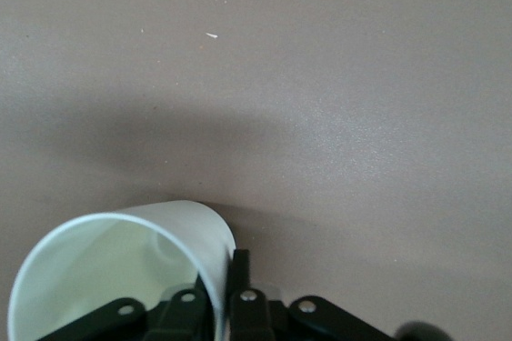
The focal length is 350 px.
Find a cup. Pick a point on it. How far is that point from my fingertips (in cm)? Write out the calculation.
Where the fingertips would meet: at (226, 266), depth ≈ 16.4 cm
Cup: at (145, 250), depth ≈ 19.9 cm
Ahead = object depth − fingertip depth = 19.9 − 16.4 = 3.5 cm
Right of the fingertips ≈ -4.8 cm
Down from the fingertips ≈ 0.4 cm
Distance = √(ahead² + right² + down²) = √(3.5² + (-4.8)² + 0.4²) = 6.0 cm
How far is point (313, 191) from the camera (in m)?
0.196
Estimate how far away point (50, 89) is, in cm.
19.5
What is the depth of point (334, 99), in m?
0.195
